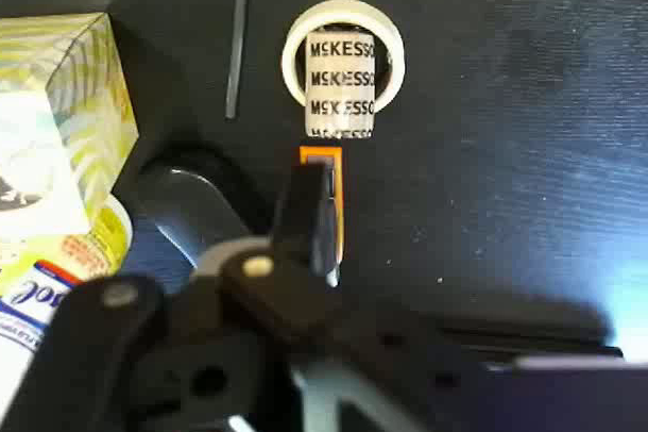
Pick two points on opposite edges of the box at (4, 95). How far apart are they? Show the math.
Real span ≈ 16.4 cm
Edge pixels: (0, 20), (12, 235)
Apparent span = √((12 − 0)² + (235 − 20)²) = 215 px
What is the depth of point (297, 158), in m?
0.672
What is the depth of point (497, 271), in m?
0.738
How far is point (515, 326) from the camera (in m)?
0.772
